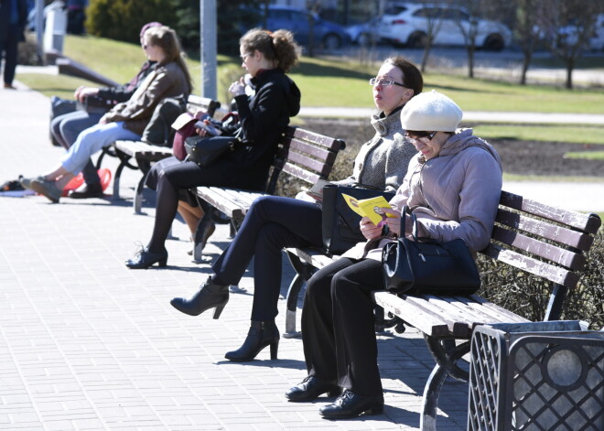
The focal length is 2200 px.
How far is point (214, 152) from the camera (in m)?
14.29
